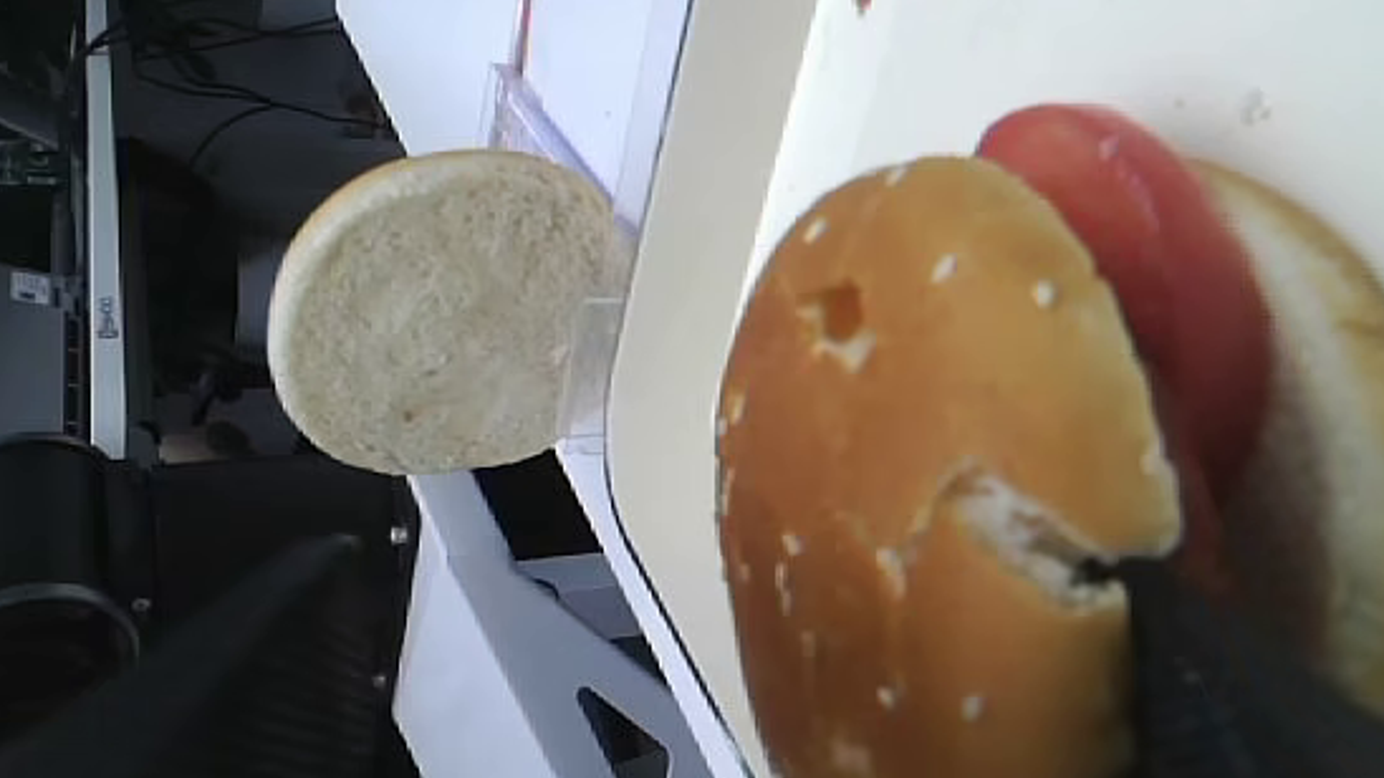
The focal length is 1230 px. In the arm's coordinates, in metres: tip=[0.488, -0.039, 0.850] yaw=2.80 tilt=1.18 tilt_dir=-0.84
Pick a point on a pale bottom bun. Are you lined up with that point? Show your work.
Pale bottom bun: at (1347, 460)
Spot straight below the gripper: (798, 629)
Offset right in the image: about 0.018 m
Offset up in the image: about 0.017 m
Image right, in the arm's axes = (cos(yaw), sin(yaw)) = (cos(2.80), sin(2.80)) = (-0.942, 0.335)
Image up, in the arm's axes = (-sin(yaw), cos(yaw)) = (-0.335, -0.942)
Move = offset right * image right + offset up * image up = 0.018 * (-0.942, 0.335) + 0.017 * (-0.335, -0.942) = (-0.023, -0.010) m
Goal = tip + move = (0.488, -0.039) + (-0.023, -0.010) = (0.465, -0.049) m
Distance to move = sqrt((-0.023)^2 + (-0.010)^2) = 0.025 m
Lined up (within 0.02 m)? 0.025 >= 0.02, so no
